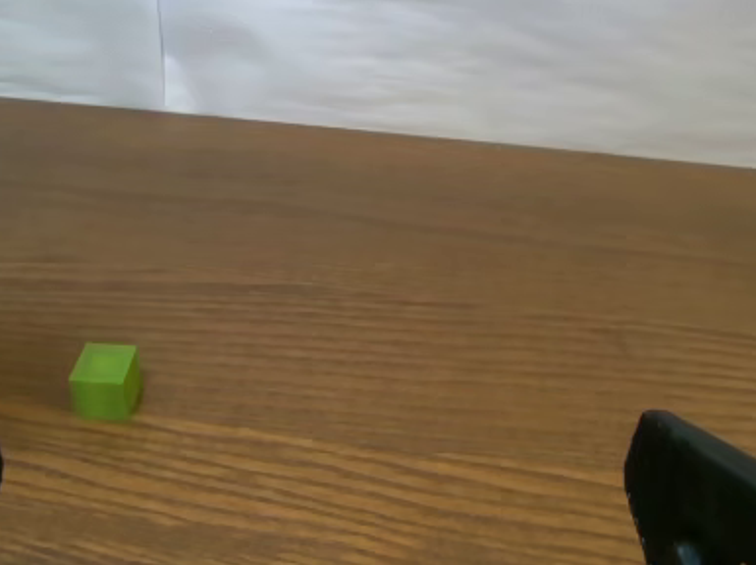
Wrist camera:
Prompt: Is the breadth of the small green plastic cube smaller than 2 cm?
Response: No

Prompt: I want to know how far the small green plastic cube is from the camera.
Response: Approximately 30.6 cm

